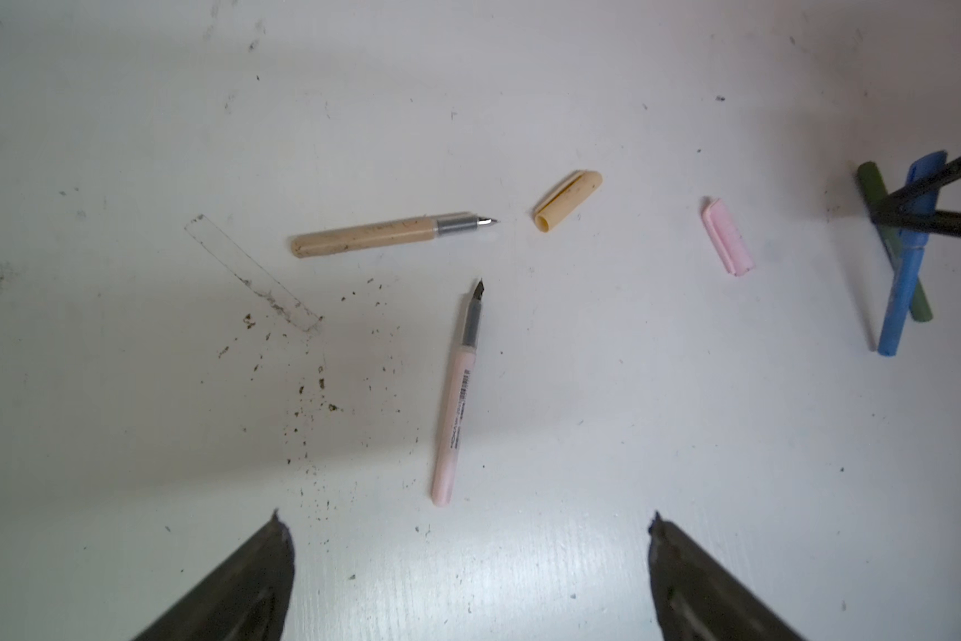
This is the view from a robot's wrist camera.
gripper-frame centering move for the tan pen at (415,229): left: 3.2 cm, up: 3.9 cm
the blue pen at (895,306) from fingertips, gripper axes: right: 33.8 cm, down: 2.7 cm, forward: 20.4 cm
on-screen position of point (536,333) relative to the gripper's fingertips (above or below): above
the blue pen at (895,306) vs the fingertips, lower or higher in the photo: higher
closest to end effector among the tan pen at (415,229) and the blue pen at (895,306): the tan pen
